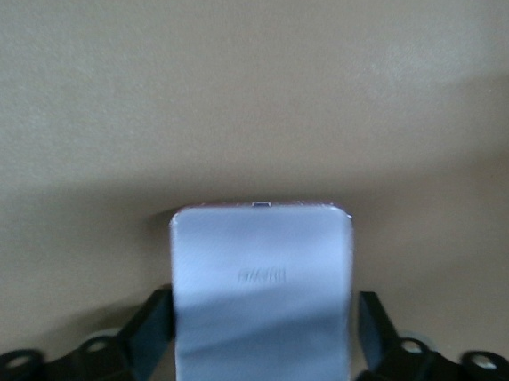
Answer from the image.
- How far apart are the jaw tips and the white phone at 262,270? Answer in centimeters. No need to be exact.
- Approximately 4cm.
